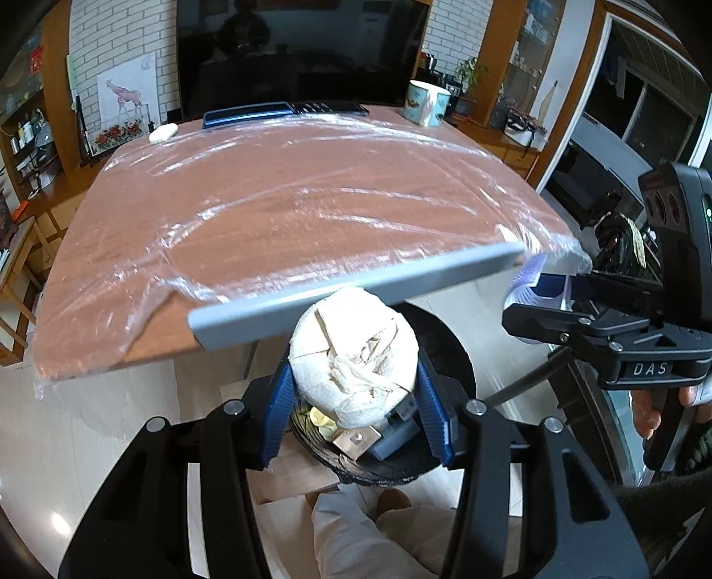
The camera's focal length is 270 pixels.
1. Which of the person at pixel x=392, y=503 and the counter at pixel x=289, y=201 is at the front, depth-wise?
The counter
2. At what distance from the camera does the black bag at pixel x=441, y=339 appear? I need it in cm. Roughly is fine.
36 cm
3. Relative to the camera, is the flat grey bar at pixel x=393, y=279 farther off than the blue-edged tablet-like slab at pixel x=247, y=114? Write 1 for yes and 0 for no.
0
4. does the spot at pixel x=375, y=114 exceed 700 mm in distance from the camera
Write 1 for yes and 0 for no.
0
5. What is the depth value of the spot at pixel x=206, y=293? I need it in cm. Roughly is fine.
18 cm
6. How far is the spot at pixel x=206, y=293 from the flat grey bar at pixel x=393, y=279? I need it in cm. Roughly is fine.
13 cm
